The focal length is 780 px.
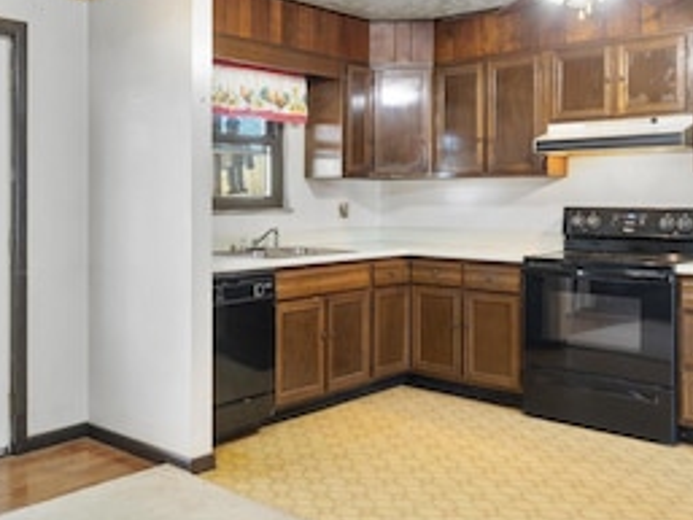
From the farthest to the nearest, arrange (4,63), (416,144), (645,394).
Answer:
(416,144), (645,394), (4,63)

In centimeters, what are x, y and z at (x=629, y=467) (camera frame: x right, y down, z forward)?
(129, 97, 412)

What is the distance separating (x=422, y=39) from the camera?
539 centimetres

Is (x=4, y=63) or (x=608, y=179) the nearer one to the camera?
(x=4, y=63)

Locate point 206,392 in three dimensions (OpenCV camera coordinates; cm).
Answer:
(-68, 63, 371)

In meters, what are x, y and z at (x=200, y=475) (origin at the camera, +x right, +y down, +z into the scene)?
(-0.69, 0.99, 3.62)

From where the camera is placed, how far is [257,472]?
371 cm

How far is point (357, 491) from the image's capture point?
3.54 m

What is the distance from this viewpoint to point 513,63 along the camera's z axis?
5.15 m

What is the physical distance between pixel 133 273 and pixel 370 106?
7.60 ft

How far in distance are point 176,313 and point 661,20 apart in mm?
3105

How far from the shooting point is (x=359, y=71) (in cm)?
533

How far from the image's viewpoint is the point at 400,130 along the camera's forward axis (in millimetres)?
5469

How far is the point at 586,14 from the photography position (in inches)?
173

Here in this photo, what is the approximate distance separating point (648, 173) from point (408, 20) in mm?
1770

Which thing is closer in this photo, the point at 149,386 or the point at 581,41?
the point at 149,386

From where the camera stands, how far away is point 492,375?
16.7 feet

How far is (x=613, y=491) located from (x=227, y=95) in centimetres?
291

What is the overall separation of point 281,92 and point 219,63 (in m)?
0.70

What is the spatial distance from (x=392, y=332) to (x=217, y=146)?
5.49ft

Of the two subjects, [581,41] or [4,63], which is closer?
[4,63]

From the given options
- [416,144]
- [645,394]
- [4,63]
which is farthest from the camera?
[416,144]

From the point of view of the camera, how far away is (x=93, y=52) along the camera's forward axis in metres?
3.93
